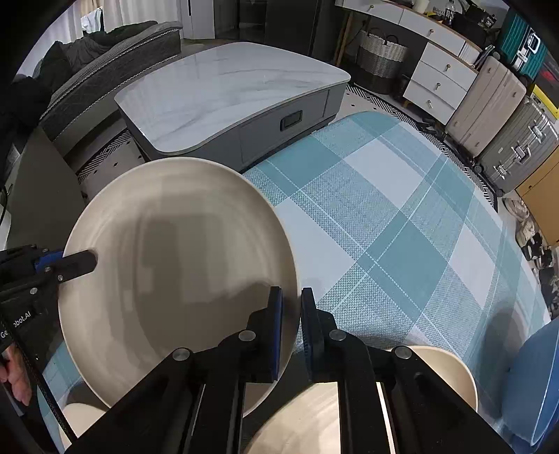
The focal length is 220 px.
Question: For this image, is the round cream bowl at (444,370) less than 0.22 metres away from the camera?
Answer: yes

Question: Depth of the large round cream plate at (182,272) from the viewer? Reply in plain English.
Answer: Roughly 0.138 metres.

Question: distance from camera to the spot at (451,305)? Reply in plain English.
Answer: 0.152 metres, roughly.

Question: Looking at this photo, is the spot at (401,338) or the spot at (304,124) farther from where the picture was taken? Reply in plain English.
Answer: Probably the spot at (304,124).

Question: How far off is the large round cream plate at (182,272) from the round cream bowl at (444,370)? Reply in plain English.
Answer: That's roughly 0.209 metres.

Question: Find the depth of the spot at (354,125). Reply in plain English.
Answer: The spot at (354,125) sits about 0.233 metres away.

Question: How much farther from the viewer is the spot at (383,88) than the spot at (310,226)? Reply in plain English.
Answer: 0.933 metres.

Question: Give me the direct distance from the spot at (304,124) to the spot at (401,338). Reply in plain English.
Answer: Somewhere around 0.553 metres.

